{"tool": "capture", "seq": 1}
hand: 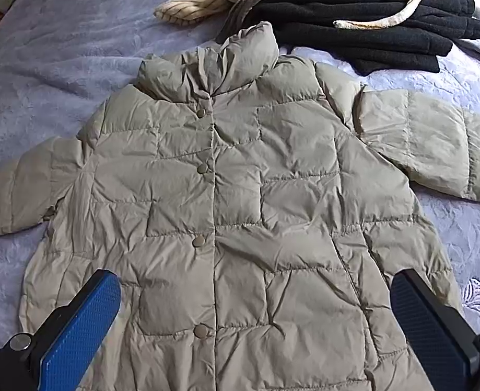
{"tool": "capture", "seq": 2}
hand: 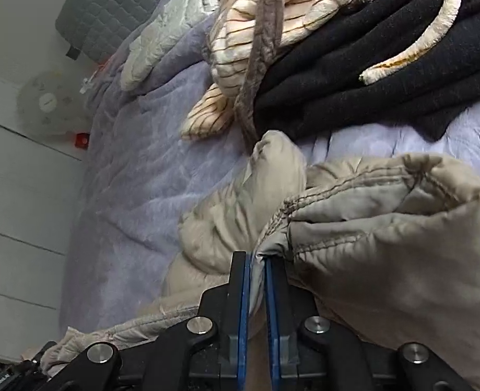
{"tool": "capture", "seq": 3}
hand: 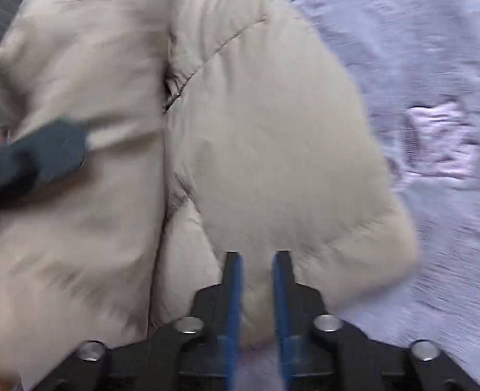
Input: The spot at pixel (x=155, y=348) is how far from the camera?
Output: roughly 6.8 centimetres
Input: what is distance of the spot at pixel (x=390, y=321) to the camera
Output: roughly 16.5 centimetres
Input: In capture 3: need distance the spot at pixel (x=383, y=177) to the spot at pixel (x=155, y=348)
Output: roughly 15.2 centimetres
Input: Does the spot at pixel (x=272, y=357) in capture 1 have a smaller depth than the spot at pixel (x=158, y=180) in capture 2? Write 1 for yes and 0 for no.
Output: 1
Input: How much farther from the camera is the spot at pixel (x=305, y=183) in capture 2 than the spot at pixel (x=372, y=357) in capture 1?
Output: 9.2 centimetres
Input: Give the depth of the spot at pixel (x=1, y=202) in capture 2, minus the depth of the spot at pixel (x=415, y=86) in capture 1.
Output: 115.6 centimetres
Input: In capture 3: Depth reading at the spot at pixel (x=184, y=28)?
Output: roughly 23.4 centimetres
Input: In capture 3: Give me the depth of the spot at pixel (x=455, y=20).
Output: roughly 14.4 centimetres
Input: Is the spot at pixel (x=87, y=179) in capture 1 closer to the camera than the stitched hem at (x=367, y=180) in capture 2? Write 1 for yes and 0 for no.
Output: 0
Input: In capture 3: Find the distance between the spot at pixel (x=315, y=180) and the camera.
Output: roughly 18.2 centimetres
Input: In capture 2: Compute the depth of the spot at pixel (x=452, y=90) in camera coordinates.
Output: roughly 25.5 centimetres
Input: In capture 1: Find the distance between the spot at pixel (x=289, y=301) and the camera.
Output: roughly 30.5 centimetres
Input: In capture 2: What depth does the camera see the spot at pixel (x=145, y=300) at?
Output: roughly 60.0 centimetres
